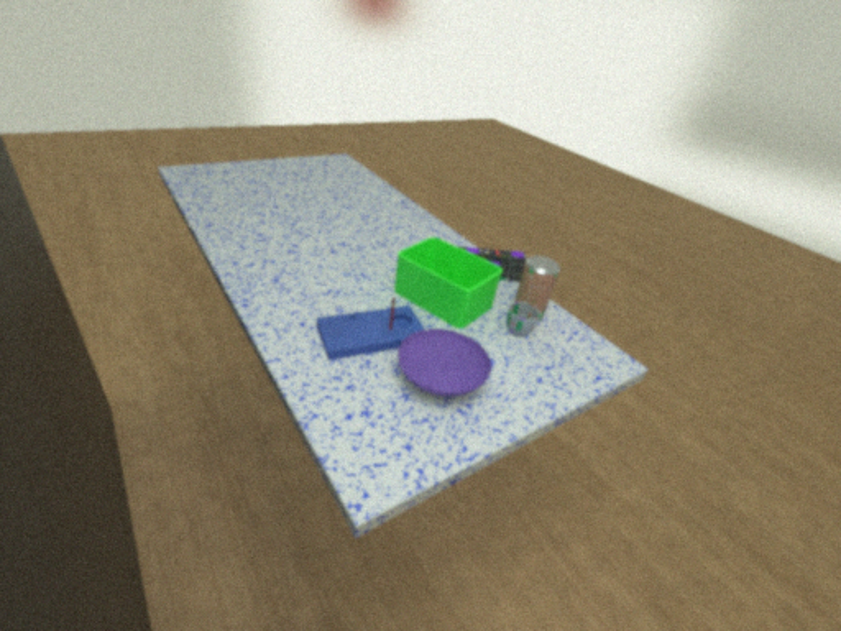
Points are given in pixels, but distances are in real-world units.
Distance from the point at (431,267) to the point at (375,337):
28.9 cm
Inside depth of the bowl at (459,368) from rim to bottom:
3.7 cm
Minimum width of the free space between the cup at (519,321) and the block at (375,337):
16.2 cm
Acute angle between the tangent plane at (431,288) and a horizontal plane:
90°
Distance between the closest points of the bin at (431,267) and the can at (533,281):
4.0 cm
